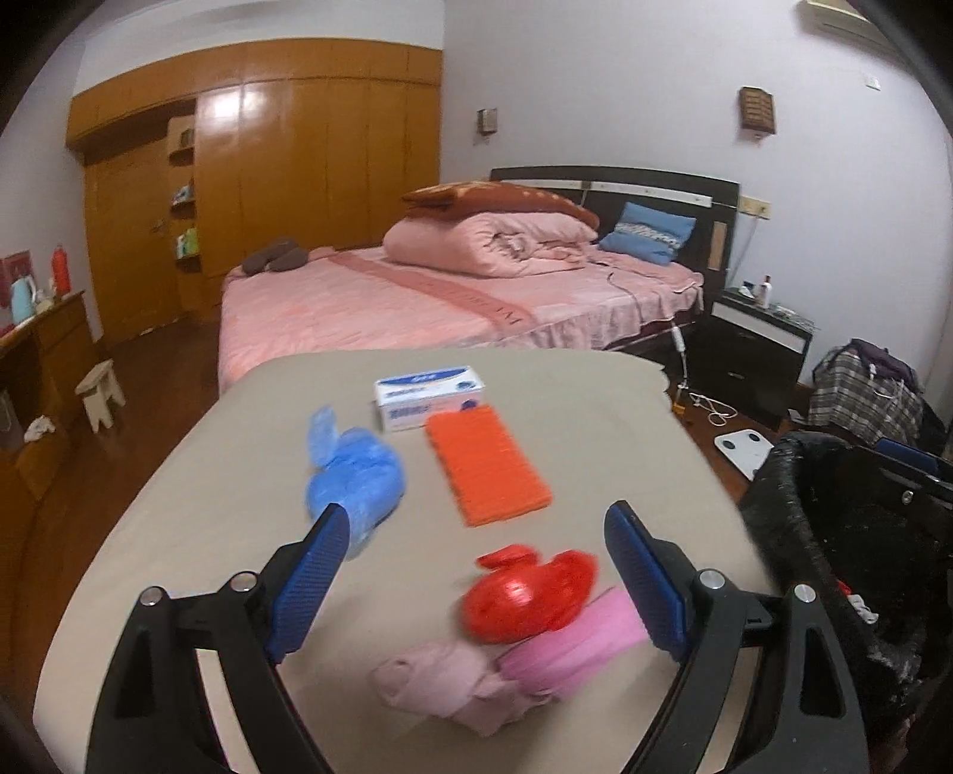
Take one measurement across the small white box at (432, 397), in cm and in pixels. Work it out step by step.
Real span: about 10.1 cm
Opposite edges: (378, 406), (483, 390)
Apparent span = sqrt((483 - 378)^2 + (406 - 390)^2) = 106 px
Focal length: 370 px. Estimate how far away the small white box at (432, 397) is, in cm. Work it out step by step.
Depth = focal length * real span / apparent span = 370 * 10.1 / 106 = 35.3 cm
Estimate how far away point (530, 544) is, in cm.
23.5
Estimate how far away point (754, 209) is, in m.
1.199
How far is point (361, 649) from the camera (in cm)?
16.3
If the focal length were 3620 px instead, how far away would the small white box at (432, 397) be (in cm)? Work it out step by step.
Depth = focal length * real span / apparent span = 3620 * 10.1 / 106 = 344.9 cm
